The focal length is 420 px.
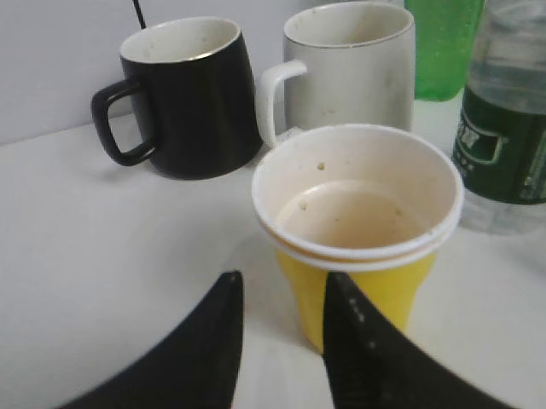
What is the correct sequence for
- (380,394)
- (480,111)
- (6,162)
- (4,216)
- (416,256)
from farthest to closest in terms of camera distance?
(6,162) → (4,216) → (480,111) → (416,256) → (380,394)

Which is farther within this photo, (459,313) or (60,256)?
(60,256)

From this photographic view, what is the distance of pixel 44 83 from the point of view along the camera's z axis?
1.163ft

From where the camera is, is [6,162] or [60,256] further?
[6,162]

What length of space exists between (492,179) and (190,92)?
17.6 centimetres

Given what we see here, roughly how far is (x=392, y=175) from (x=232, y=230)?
11.1 cm

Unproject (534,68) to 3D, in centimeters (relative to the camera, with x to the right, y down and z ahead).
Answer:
(10.9, -5.0, 17.6)

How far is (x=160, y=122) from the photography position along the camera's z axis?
273mm

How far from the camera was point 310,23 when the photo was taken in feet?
0.97

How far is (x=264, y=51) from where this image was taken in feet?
1.35

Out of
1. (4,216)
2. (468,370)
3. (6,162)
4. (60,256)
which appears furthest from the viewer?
(6,162)

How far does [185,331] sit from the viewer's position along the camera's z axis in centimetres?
8.5

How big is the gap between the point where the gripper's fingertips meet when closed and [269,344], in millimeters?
77

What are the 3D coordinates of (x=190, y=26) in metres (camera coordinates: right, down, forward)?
(-0.061, -0.121, 0.312)

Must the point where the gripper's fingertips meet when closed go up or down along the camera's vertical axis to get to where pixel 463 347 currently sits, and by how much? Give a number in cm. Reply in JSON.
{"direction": "down", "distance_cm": 3.1}

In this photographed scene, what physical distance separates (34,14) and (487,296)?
1.192ft

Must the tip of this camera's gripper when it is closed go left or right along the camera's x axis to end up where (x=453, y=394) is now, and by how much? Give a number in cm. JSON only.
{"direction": "right", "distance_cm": 2.5}

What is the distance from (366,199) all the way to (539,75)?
0.09 metres

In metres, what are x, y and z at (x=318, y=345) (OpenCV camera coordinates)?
(0.020, 0.068, 0.183)

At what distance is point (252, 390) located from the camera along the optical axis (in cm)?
17.4

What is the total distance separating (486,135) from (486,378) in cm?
10.7

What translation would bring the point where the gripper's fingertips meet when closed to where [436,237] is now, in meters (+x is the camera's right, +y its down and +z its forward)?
(0.047, -0.021, 0.009)

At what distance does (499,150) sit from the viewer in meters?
0.20

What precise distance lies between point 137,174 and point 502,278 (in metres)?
0.24

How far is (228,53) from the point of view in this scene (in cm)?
26.2

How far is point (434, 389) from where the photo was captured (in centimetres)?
6.6

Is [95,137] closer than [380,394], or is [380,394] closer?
[380,394]
